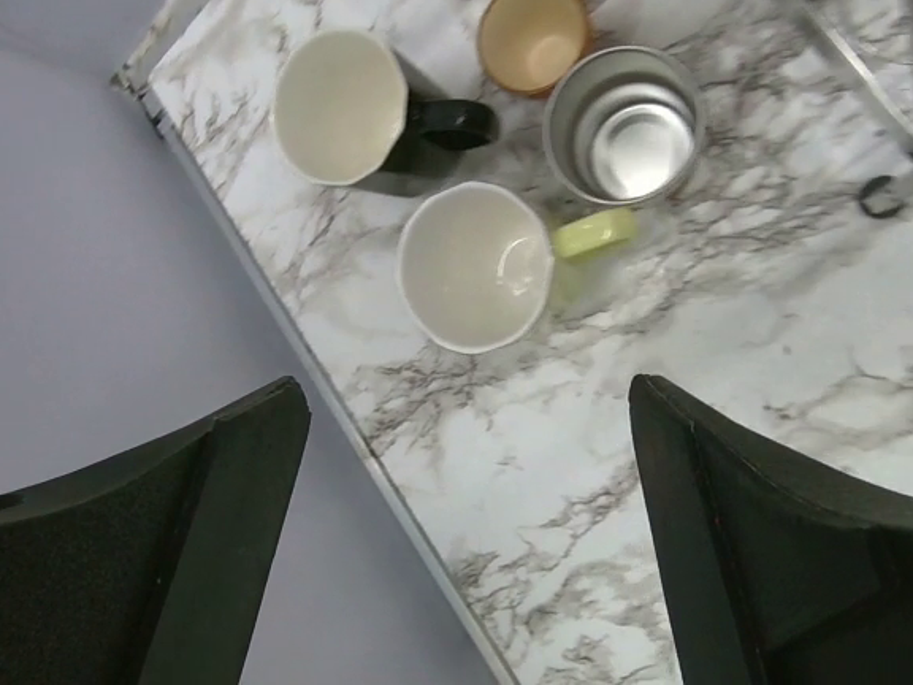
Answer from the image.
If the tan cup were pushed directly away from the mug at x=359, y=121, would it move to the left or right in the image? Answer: Right
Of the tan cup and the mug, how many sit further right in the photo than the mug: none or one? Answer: One
